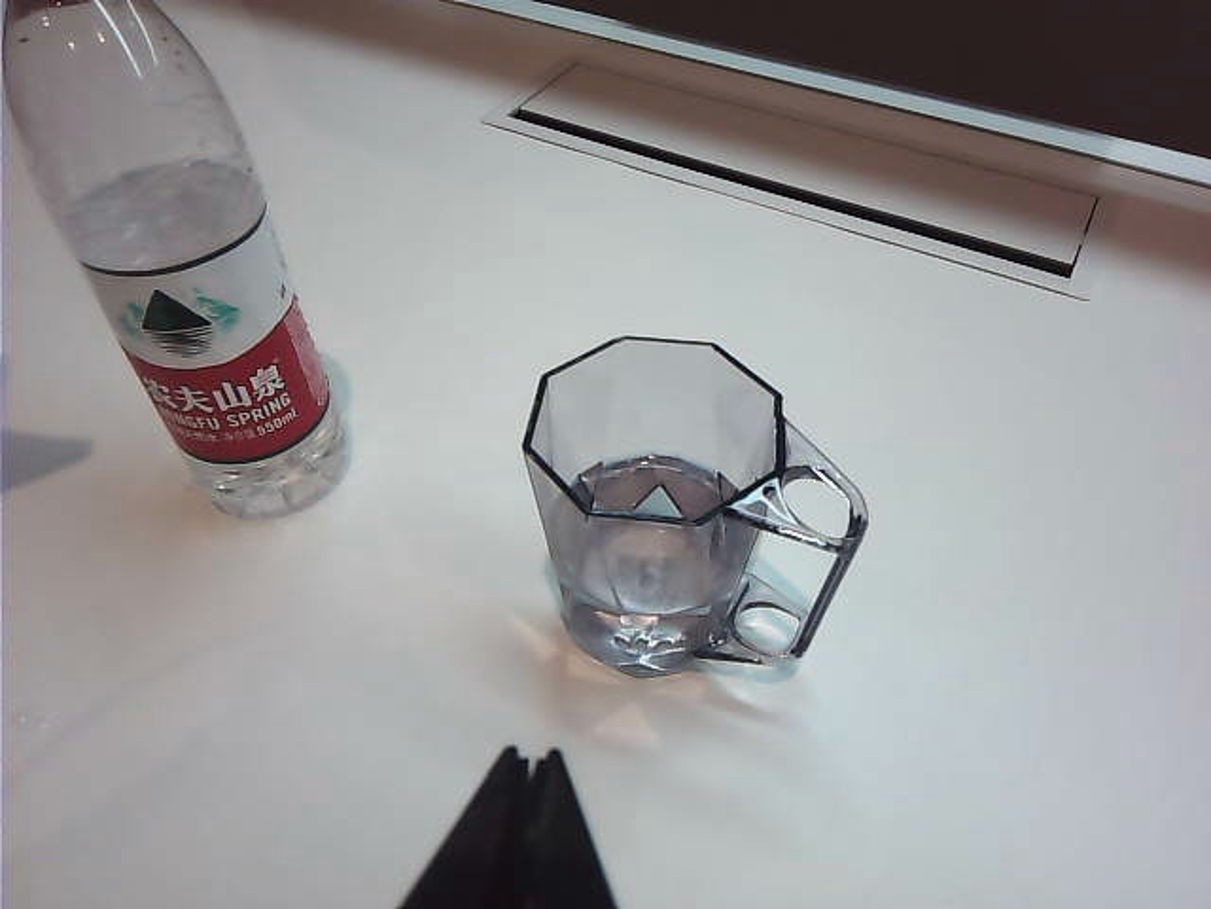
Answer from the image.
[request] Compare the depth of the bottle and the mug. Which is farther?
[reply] mug
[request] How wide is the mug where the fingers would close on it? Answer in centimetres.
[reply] 9.3
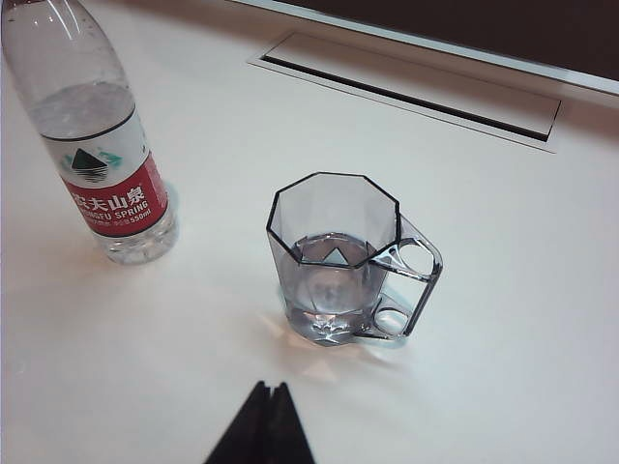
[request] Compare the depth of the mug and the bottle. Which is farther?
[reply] mug
